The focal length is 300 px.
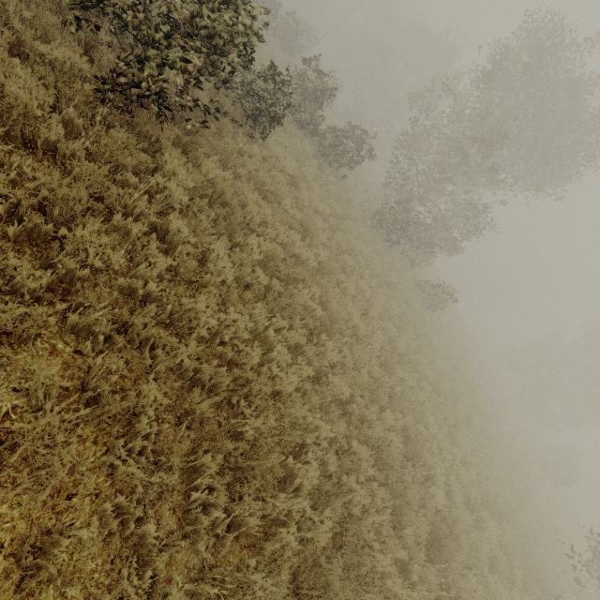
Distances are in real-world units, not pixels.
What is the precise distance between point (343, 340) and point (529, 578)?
10.4 metres

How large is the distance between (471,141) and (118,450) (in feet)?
66.0

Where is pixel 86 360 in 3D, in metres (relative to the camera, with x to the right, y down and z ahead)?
(-2.33, 0.66, 3.28)

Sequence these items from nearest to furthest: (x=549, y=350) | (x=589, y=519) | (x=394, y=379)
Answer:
1. (x=394, y=379)
2. (x=549, y=350)
3. (x=589, y=519)

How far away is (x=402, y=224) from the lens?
18.3m

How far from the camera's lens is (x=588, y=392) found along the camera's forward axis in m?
31.7

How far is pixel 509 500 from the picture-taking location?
42.0 ft

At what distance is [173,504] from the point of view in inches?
129

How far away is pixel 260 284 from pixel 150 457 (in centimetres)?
391

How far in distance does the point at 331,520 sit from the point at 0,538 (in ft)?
11.9

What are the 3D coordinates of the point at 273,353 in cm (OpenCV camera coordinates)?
(-47, 95, 530)

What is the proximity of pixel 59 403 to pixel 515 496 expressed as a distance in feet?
60.7

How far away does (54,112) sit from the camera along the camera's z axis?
442 centimetres

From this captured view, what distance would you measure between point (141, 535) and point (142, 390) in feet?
4.68

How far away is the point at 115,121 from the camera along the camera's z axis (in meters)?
5.05

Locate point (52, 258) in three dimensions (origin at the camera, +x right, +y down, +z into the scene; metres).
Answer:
(-2.69, -0.45, 3.27)

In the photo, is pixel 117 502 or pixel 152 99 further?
pixel 152 99

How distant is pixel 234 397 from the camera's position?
4.08 metres

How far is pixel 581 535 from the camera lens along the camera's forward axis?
2345 cm

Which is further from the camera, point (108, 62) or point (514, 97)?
point (514, 97)

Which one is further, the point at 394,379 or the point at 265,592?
the point at 394,379

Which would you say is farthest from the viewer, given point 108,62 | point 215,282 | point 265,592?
point 108,62
